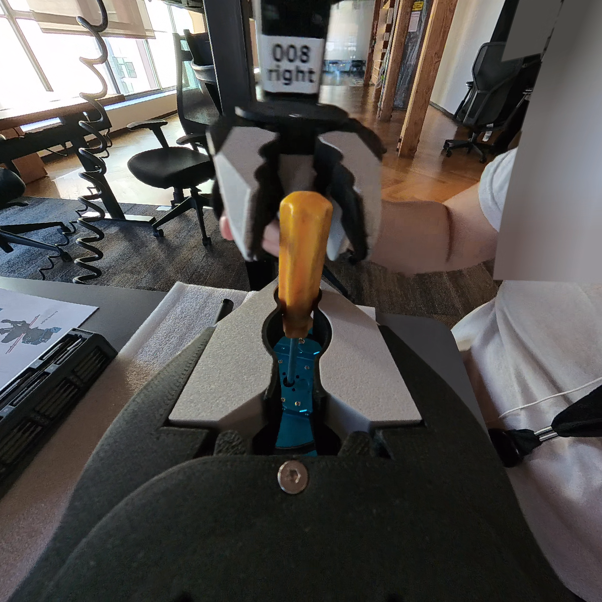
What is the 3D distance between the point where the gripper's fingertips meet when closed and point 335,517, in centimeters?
12.0

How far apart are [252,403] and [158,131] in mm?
2190

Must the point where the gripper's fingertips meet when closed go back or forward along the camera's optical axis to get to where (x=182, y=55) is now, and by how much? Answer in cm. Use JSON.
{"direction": "forward", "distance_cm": 137.1}

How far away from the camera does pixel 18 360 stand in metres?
0.278

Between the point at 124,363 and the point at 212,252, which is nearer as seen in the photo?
the point at 124,363

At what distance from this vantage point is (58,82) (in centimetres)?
318.7

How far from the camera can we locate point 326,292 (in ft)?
0.380

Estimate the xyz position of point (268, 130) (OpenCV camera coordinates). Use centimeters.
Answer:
(-1.8, -9.6, 14.3)

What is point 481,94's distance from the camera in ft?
9.208

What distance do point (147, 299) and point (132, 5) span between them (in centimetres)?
626.5

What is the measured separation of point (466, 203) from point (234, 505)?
1.174 ft

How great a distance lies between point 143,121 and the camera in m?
1.608

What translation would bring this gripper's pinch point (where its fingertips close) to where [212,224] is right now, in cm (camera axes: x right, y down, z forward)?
(-67.5, -57.2, 177.3)

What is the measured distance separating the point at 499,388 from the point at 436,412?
0.260 meters

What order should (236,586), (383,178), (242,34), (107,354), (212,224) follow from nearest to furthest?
1. (236,586)
2. (107,354)
3. (242,34)
4. (212,224)
5. (383,178)

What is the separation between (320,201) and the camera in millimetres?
82

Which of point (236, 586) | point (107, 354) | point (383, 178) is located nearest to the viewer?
point (236, 586)

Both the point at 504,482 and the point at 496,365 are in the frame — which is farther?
the point at 496,365

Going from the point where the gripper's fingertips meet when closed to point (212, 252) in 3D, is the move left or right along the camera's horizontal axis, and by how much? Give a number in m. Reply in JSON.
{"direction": "left", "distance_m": 0.583}

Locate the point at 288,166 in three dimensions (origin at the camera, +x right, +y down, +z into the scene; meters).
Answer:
(-0.008, -0.089, 0.168)

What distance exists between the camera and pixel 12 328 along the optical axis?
308mm

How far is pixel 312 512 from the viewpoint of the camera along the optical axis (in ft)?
0.149

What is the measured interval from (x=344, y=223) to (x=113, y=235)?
87.90 inches

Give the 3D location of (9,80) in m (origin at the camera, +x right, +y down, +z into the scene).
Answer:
(-3.154, -2.391, 2.734)

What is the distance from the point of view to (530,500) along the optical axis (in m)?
0.214

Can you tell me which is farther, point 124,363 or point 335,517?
point 124,363
